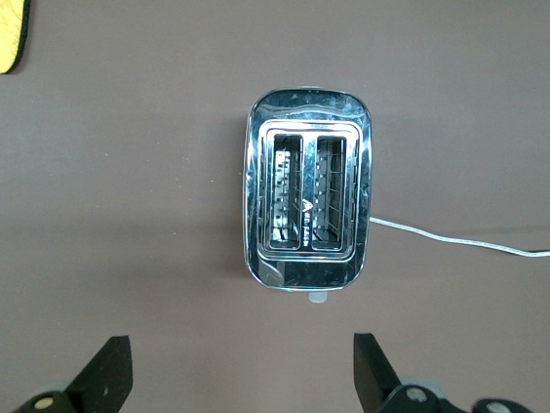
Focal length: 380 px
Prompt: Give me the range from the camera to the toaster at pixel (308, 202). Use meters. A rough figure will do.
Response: approximately 0.49 m

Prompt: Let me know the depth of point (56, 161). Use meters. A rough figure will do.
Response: approximately 0.62 m

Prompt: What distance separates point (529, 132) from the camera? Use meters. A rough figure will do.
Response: approximately 0.63 m

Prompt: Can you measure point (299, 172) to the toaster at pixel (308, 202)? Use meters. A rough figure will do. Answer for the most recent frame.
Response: approximately 0.04 m

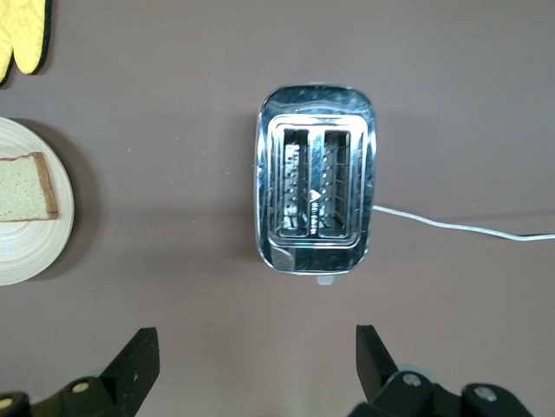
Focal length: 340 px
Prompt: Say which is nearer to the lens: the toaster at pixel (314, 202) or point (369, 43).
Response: the toaster at pixel (314, 202)

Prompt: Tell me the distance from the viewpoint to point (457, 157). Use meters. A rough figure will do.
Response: approximately 0.60 m

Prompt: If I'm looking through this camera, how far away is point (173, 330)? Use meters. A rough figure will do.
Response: approximately 0.65 m

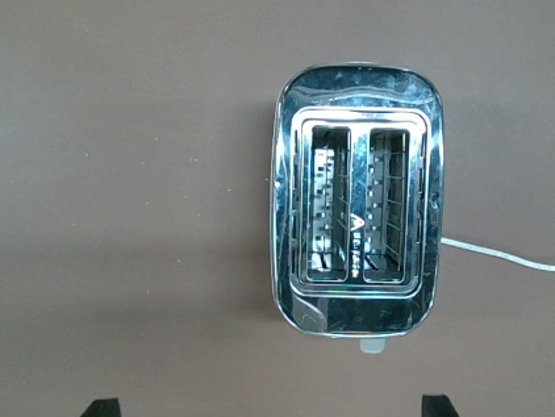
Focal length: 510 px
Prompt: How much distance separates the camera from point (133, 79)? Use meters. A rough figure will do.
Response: approximately 0.63 m

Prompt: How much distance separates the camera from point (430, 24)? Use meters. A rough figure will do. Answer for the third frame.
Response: approximately 0.61 m

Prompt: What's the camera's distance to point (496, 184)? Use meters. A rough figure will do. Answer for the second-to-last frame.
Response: approximately 0.61 m

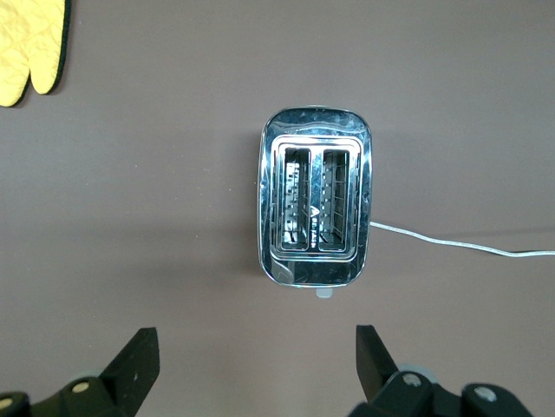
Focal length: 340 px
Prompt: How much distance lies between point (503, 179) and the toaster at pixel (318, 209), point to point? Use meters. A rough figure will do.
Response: approximately 0.40 m

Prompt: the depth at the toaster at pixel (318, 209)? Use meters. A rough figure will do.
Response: approximately 0.48 m

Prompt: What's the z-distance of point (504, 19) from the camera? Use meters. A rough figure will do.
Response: approximately 0.60 m

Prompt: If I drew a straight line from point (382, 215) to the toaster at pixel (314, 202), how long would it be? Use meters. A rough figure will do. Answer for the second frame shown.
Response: approximately 0.21 m

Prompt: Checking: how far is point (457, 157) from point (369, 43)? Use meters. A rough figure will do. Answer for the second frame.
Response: approximately 0.26 m

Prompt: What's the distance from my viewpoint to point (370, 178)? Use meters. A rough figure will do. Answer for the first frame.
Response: approximately 0.47 m

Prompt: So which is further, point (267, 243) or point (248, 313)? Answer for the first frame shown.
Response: point (248, 313)

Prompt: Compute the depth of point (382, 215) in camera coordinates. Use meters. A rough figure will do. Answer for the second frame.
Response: approximately 0.62 m

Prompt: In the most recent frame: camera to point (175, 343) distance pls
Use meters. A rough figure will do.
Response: approximately 0.66 m

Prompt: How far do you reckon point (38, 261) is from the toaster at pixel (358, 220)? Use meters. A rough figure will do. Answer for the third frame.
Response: approximately 0.42 m

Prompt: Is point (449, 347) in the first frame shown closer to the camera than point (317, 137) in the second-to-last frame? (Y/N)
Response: N

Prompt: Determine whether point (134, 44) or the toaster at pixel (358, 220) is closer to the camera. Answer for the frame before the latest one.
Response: the toaster at pixel (358, 220)

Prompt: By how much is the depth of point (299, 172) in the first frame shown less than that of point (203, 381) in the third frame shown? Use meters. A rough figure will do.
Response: 0.18 m

